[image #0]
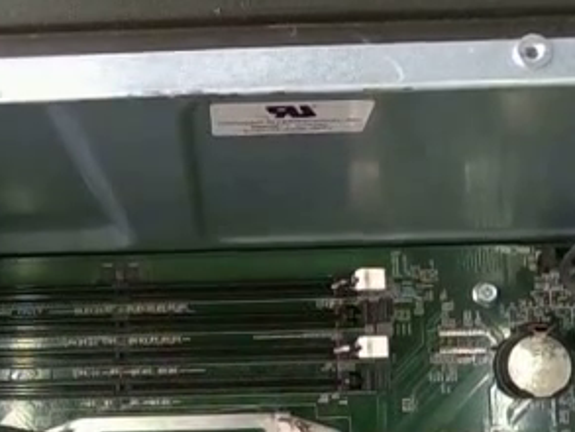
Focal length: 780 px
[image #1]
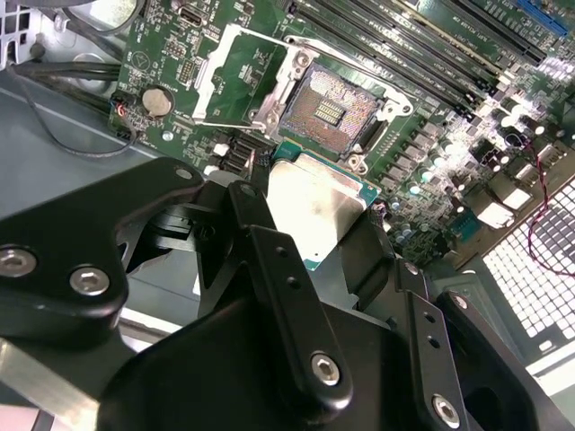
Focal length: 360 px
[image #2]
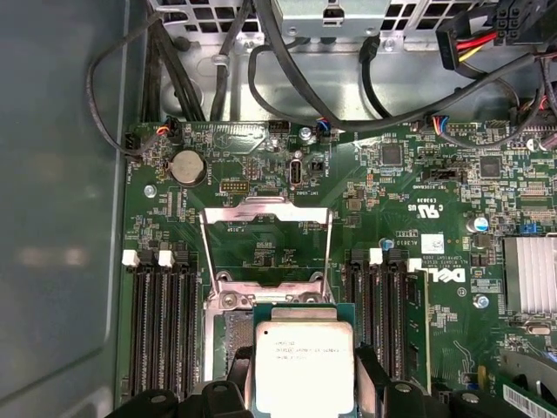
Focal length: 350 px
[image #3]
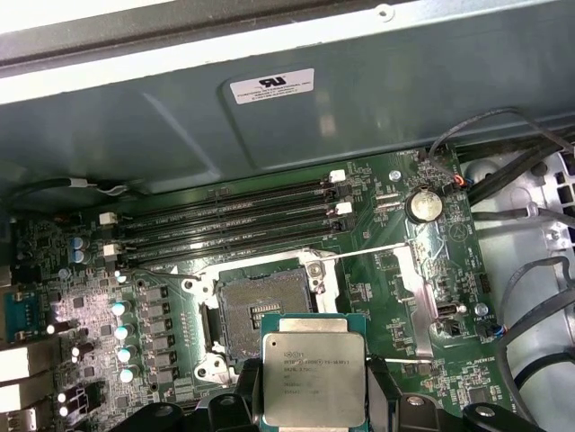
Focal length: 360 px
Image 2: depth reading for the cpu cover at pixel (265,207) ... 202 mm
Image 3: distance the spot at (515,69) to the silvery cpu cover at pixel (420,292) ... 135 mm
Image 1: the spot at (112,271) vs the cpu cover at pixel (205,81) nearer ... the spot at (112,271)
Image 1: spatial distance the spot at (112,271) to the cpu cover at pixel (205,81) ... 161 mm
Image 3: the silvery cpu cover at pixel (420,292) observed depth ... 227 mm
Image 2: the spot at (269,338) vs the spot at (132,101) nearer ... the spot at (269,338)
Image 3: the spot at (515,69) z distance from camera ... 151 mm
